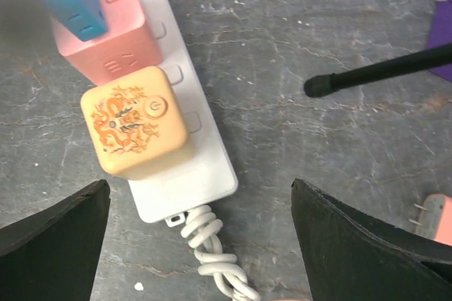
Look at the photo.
### If you stuck a marker halfway between the long white power strip and the tan dragon-print plug, which side of the marker would the tan dragon-print plug be on, left or right?
Left

### Suppose each object is pasted where the other one was. Is the long white power strip now to the right or left of the tan dragon-print plug?
Left

### With y measured upward from the image's bottom edge, is the y of the tan dragon-print plug greater than the y of the pink adapter?
No

### To back away from the pink adapter, should the gripper move toward the right or left side of the image?
Right

### Which direction, left or right, do you sweep the pink adapter to get it closer to the gripper, as the camera sees it?
Right

